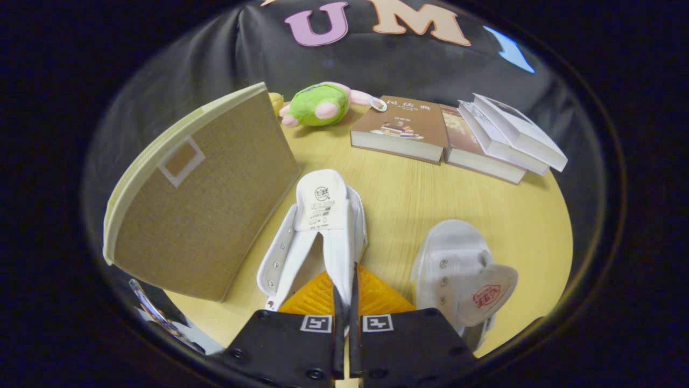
### How far is the box at <198, 199> from where the picture was taken?
12.0 centimetres

### How far from point <415, 88> is the box at <198, 199>?
78.4 centimetres

### Judge whether point <457, 171> lies more than 10 centimetres away from the camera.
yes

### Is point <245, 202> or is point <415, 88> the farther one from the camera?
point <415, 88>

### Where along the depth axis is point <423, 108>, counting from the camera?
36.8 centimetres

